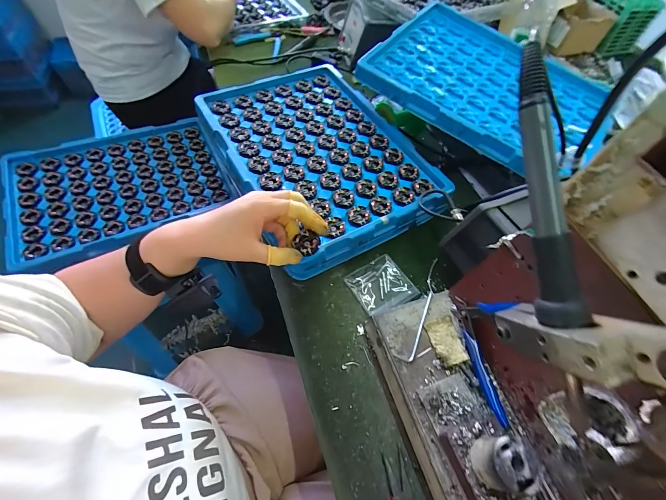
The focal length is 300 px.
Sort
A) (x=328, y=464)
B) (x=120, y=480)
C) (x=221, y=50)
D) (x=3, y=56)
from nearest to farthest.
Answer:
(x=120, y=480), (x=328, y=464), (x=221, y=50), (x=3, y=56)

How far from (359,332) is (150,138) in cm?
61.5

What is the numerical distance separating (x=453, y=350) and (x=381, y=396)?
0.096m

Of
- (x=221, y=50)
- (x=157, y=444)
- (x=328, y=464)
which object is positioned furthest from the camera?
(x=221, y=50)

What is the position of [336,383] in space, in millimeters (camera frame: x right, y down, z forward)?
(4, 152, 344)

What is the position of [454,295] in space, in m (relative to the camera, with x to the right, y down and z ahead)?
(0.139, 0.053, 0.346)

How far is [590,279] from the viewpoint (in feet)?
0.683

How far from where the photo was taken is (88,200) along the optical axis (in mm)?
558

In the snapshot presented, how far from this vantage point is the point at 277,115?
0.511m

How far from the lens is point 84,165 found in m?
0.606

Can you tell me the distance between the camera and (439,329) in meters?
0.327

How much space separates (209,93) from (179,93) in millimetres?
381

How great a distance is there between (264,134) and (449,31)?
1.295ft

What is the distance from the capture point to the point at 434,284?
420mm

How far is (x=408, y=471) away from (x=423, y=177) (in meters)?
0.374

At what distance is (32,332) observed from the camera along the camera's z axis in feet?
0.742

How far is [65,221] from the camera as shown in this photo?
53.0 cm

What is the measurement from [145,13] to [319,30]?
384mm

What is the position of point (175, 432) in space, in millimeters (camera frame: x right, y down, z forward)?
(-130, 150, 248)

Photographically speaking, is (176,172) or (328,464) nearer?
(328,464)

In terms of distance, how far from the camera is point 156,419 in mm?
244

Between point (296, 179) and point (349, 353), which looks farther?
point (296, 179)

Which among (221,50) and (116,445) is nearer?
(116,445)
